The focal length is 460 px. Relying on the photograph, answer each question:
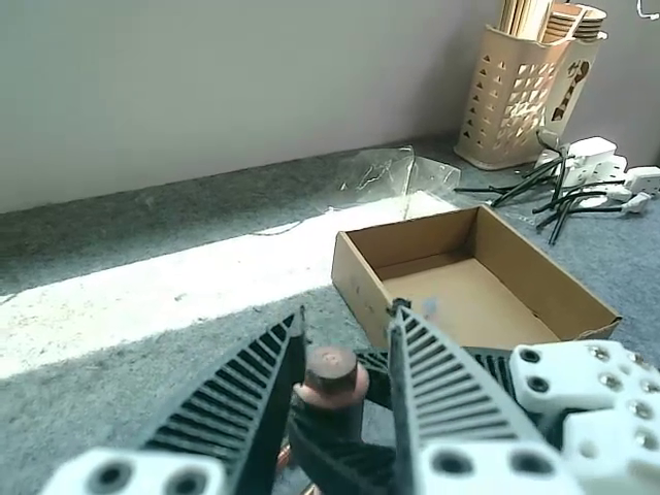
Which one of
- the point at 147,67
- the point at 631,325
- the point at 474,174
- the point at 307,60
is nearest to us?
the point at 631,325

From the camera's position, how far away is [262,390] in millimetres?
99

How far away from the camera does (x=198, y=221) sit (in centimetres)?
45.3

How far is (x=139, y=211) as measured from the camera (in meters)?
0.46

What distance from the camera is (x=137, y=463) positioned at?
0.07 meters

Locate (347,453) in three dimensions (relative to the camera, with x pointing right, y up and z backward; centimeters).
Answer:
(0.4, -5.3, -12.0)

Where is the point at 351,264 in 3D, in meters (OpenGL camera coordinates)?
(0.016, -0.014, -0.351)

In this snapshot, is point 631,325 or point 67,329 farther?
point 631,325

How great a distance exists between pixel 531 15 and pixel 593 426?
1.912 feet

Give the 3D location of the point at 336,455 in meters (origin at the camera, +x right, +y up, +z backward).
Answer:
(0.002, -0.053, -0.119)

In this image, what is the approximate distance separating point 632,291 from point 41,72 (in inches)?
21.77

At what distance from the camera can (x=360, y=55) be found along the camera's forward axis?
545 millimetres

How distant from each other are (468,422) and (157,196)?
455mm

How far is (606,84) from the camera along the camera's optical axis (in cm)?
77.4

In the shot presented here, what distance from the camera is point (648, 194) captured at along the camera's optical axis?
1.810ft

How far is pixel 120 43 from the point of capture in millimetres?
411

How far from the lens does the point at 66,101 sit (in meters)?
0.41

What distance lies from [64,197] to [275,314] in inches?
10.05

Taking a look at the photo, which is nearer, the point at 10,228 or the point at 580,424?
the point at 580,424

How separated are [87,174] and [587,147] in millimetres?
601

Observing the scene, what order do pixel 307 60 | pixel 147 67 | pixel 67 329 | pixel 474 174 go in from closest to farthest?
1. pixel 67 329
2. pixel 147 67
3. pixel 307 60
4. pixel 474 174

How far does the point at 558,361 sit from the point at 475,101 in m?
0.54

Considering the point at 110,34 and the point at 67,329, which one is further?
the point at 110,34
